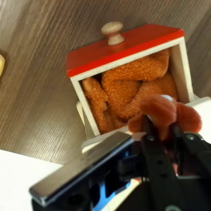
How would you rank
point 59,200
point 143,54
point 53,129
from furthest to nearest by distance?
point 53,129 → point 143,54 → point 59,200

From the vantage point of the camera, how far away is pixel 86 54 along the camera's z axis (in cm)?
23.1

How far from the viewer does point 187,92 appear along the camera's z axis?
21.5 centimetres

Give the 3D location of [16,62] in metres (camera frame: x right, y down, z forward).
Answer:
(-0.109, -0.053, 0.275)

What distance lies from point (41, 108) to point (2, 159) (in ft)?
3.302

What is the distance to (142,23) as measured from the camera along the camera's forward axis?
0.897 ft

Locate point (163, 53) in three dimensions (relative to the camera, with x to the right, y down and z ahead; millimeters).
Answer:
(58, -52, 211)

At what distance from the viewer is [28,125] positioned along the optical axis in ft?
1.045

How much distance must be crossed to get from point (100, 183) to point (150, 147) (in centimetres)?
3.1

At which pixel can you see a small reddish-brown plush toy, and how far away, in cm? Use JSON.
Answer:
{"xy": [158, 108], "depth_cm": 14.4}

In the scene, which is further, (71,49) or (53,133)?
(53,133)

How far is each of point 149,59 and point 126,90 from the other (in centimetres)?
4.0

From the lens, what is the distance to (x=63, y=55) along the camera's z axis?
0.913ft

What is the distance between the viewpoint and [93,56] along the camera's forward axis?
209mm

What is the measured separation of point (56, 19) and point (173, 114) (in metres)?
0.187

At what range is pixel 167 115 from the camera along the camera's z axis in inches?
5.60

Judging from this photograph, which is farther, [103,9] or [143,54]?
[103,9]

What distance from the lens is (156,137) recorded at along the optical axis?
0.123m
